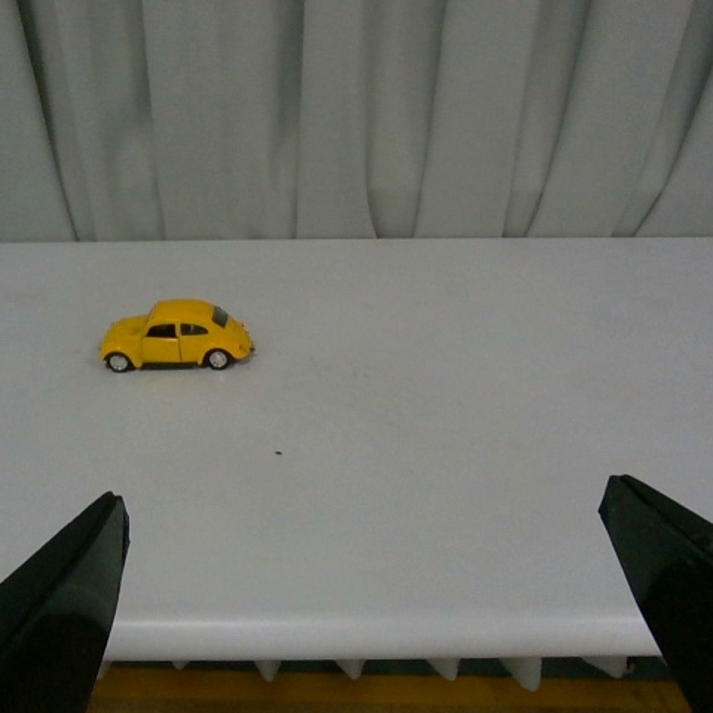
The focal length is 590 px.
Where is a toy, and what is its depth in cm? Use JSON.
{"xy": [183, 330], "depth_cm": 46.0}
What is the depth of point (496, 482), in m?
0.382
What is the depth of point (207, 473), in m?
0.394
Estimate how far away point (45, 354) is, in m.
0.522
